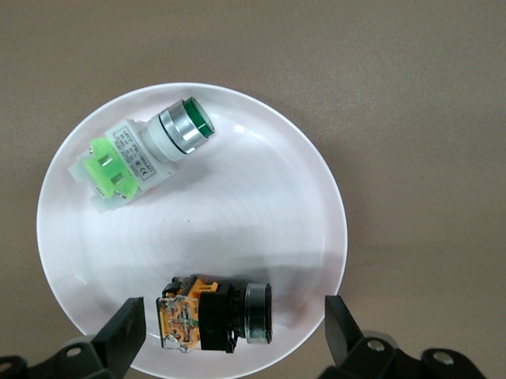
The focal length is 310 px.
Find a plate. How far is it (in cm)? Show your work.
Position in the image: (250, 208)
Opposite edges: (37, 230), (345, 230)
Size in pixels = 345 − 37 = 308 px
Actual size ≈ 18.2 cm
Distance from the camera = focal length × actual size ÷ size in pixels = 310 × 18.2 ÷ 308 = 18.3 cm
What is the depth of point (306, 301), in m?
0.195
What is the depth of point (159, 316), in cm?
17.9
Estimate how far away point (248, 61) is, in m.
0.179
